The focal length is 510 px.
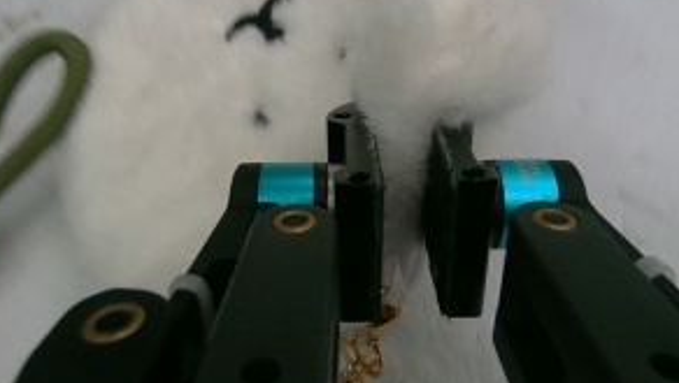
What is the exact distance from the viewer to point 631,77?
12.5 centimetres

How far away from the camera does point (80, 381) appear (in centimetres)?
5.2

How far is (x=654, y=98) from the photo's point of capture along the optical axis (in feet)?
0.40

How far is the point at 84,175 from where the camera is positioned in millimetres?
154

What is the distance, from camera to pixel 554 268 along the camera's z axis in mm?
65

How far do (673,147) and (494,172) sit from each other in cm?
5.9

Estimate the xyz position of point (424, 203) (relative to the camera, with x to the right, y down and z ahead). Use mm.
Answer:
(18, 2, 105)

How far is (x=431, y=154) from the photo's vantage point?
103mm

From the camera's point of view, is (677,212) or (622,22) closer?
(677,212)

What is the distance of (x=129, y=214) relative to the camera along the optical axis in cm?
14.6

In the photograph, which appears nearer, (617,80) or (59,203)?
(617,80)

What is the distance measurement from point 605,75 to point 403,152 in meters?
0.06

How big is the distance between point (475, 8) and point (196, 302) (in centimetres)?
8.3

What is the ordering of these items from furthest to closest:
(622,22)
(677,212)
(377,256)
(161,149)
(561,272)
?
(161,149), (622,22), (677,212), (377,256), (561,272)

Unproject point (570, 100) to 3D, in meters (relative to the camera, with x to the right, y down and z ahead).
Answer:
(0.059, -0.023, 0.126)

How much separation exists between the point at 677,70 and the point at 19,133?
196mm

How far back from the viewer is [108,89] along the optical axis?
16.6cm

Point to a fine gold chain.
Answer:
(363, 356)
